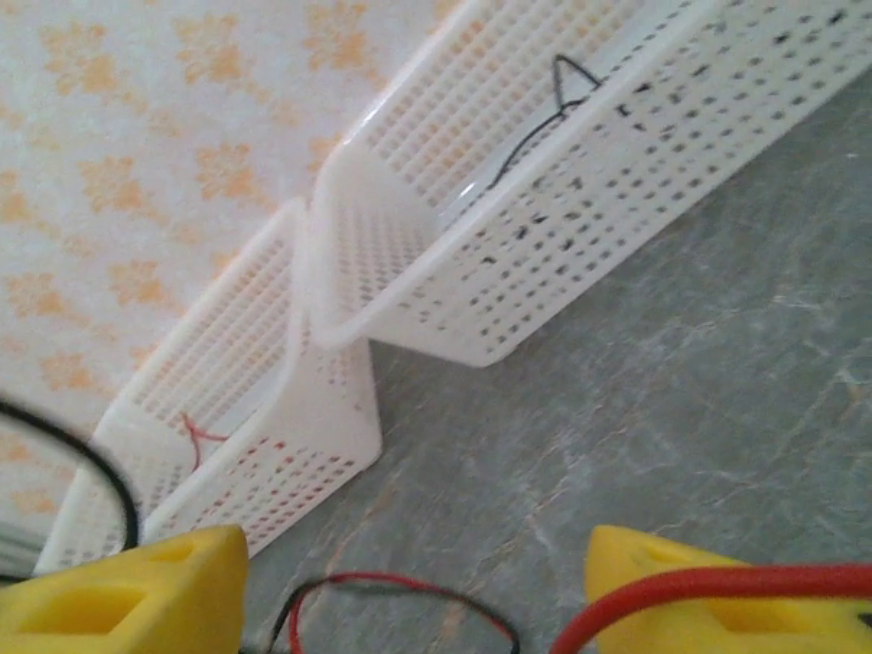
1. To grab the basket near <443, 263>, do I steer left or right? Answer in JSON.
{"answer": "right"}
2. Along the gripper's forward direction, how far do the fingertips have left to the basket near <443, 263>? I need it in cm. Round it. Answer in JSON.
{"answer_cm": 17}
